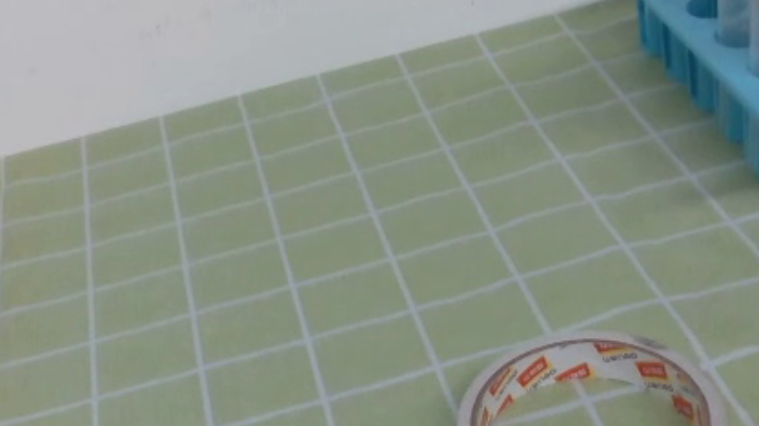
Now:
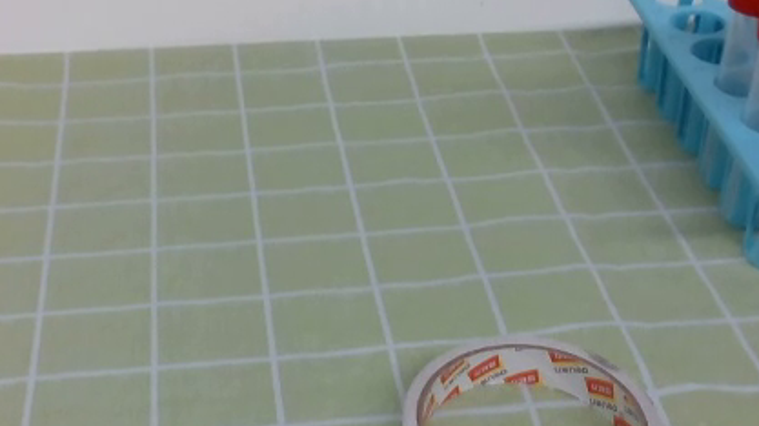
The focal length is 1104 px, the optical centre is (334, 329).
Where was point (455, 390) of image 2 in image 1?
[508, 399]
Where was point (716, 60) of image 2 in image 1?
[713, 14]
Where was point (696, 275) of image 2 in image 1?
[733, 235]
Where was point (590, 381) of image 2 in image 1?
[641, 365]
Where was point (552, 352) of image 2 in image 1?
[597, 343]
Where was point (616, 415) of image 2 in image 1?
[673, 395]
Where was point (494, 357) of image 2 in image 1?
[540, 359]
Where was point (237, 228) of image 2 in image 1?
[269, 277]
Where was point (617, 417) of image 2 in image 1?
[675, 396]
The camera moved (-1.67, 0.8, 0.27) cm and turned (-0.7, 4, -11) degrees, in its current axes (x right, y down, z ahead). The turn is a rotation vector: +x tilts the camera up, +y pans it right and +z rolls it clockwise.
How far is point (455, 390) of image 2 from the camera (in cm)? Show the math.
In image 1: (508, 399)
Lens distortion: small
With the camera's turn undone = (508, 399) rotated by (0.7, -4, 11) degrees = (415, 409)
Shift in x = 415 - 455 = -40 px
Pixels from centre = 415 - 334 = 81 px
Depth = (focal length * move right - pixels from centre * move ahead) / shift = (1104 * (-1.67) - 81 * 0.27) / (-40) = (-1843.68 - 21.87) / (-40) = -1865.55 / (-40) = 46.6 cm
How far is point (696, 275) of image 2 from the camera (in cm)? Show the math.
In image 1: (733, 235)
Lens distortion: small
With the camera's turn undone = (733, 235) rotated by (0.7, -4, 11) degrees = (660, 293)
Shift in x = 660 - 696 = -36 px
Pixels from centre = 660 - 334 = 326 px
Depth = (focal length * move right - pixels from centre * move ahead) / shift = (1104 * (-1.67) - 326 * 0.27) / (-36) = (-1843.68 - 88.02) / (-36) = -1931.7 / (-36) = 53.7 cm
